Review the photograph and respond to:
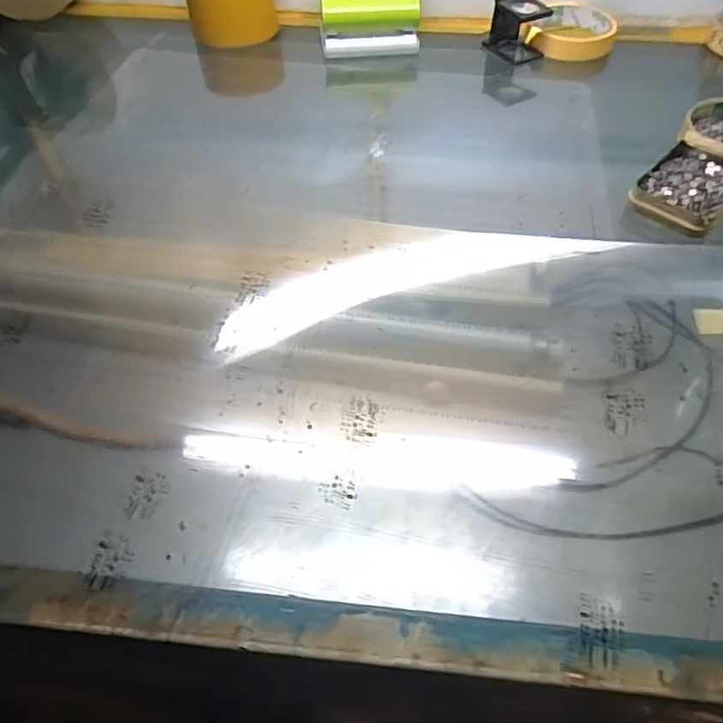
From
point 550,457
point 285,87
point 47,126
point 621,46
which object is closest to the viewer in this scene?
point 550,457

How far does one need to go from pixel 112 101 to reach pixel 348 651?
2.412 feet

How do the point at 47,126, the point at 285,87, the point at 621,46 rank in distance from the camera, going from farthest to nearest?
the point at 47,126 → the point at 285,87 → the point at 621,46

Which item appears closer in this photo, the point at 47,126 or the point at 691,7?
the point at 691,7

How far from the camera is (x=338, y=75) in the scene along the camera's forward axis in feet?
2.02

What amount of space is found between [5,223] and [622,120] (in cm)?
77.9

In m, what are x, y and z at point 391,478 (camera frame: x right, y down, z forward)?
(0.025, 0.094, 0.492)

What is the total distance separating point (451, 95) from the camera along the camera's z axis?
2.097 ft

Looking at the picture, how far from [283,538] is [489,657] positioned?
0.778 feet

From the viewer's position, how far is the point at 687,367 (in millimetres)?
545

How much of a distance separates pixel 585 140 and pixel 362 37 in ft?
0.84

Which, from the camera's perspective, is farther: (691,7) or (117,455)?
(691,7)

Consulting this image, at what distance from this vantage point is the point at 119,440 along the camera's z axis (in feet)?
1.75

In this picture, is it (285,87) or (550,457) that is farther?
(285,87)

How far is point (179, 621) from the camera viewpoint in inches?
10.70

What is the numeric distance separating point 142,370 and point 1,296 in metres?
0.26

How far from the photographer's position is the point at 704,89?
2.071ft

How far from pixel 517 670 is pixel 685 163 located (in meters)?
0.40

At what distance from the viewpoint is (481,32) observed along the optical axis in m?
0.61

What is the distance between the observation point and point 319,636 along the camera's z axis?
26.4 centimetres

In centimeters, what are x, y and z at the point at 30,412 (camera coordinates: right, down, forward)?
(-27.8, 4.2, 50.8)

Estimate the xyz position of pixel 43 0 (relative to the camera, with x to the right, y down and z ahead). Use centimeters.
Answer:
(-35.8, -40.8, 64.7)

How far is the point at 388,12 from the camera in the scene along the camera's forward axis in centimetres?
57.1
